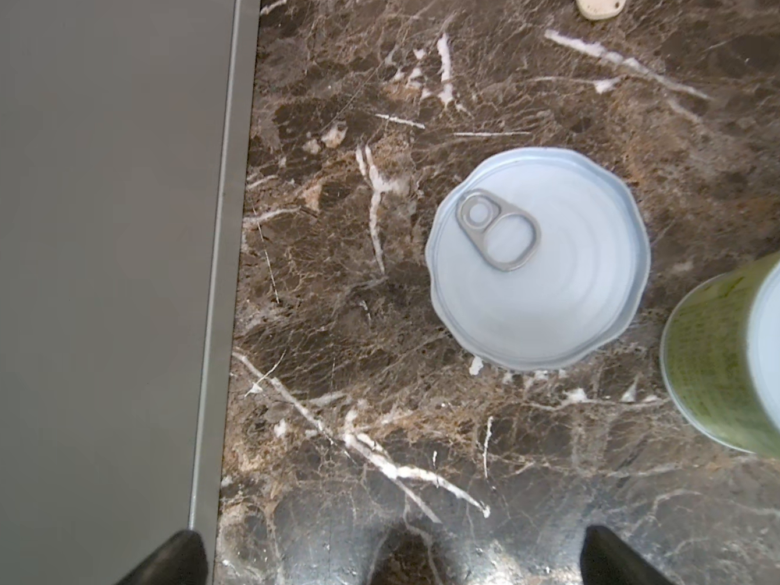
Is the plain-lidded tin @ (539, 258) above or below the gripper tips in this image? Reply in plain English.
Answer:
In the image, the plain-lidded tin @ (539, 258) is above the gripper tips.
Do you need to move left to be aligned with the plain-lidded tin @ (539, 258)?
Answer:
Nope.
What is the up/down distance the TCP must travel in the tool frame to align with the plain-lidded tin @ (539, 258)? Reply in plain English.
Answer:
Around 0.045 m up, I think.
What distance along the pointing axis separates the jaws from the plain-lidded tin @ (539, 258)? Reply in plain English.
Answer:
Around 0.074 m forward.
